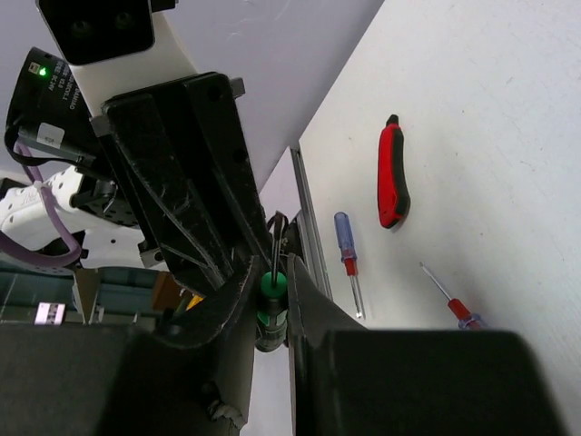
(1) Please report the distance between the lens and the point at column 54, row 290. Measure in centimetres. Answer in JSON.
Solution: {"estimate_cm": 323.2}
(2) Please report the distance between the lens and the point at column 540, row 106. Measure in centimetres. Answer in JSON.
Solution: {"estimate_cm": 30.4}
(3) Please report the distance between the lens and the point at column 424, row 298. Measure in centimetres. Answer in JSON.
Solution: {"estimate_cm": 37.5}
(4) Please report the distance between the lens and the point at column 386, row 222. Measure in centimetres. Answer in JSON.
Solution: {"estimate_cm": 42.6}
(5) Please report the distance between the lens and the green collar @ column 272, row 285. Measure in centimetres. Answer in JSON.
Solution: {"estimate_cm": 12.9}
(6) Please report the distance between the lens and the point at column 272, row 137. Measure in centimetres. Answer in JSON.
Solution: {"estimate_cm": 79.1}
